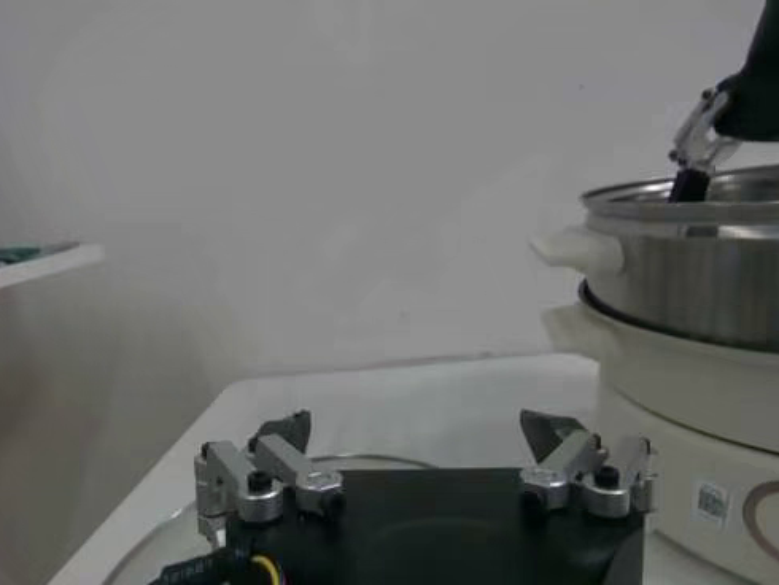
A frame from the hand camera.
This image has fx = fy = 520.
lens-to-handle seen at 584,250 distance - 32.8 cm
longest extent of the handle seen at 584,250 - 5.4 cm
